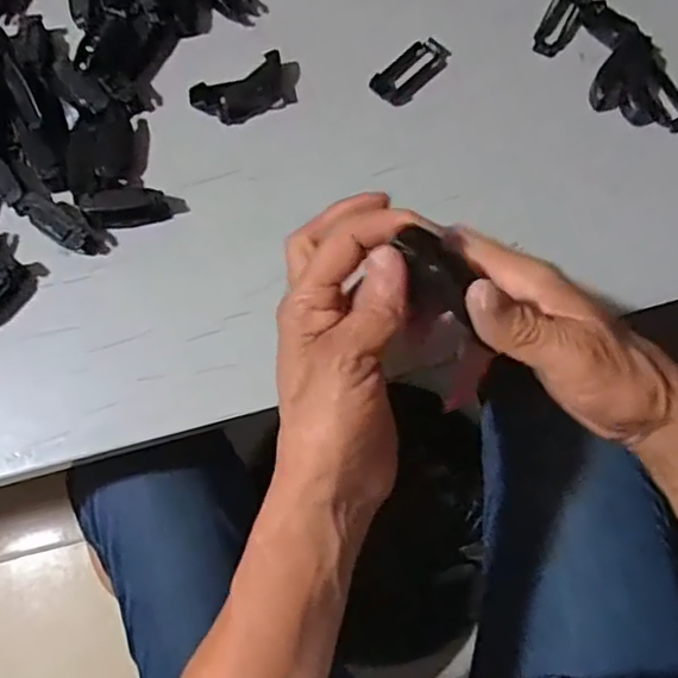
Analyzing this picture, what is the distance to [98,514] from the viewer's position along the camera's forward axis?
1.439 ft

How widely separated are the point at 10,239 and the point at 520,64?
33.6cm

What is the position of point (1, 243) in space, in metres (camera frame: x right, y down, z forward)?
(-0.199, -0.056, 0.406)

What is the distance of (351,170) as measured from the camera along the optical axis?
41.8 cm

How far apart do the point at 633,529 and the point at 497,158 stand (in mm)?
247

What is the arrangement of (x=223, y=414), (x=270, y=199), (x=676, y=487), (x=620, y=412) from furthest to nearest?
(x=270, y=199) → (x=223, y=414) → (x=676, y=487) → (x=620, y=412)

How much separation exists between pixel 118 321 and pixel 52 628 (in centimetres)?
63.8

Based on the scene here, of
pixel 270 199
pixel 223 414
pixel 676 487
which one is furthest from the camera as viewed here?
pixel 270 199

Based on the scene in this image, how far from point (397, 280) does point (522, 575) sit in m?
0.270

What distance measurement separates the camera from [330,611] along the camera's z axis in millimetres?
299

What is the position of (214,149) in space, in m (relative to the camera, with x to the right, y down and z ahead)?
(-0.077, -0.118, 0.426)

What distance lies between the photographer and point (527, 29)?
445mm

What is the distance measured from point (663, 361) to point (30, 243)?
348 millimetres

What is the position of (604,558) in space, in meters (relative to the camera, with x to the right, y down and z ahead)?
(0.166, 0.137, 0.429)

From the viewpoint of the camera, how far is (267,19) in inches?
18.04

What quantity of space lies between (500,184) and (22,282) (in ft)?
0.970

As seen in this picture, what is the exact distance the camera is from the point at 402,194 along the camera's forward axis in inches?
16.28

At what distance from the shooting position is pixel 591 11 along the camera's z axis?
0.442 meters

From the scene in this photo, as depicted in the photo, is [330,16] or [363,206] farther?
[330,16]

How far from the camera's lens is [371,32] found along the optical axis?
1.457ft

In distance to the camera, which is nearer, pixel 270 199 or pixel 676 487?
pixel 676 487

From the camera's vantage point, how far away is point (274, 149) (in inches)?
16.82

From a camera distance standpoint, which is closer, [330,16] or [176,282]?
[176,282]
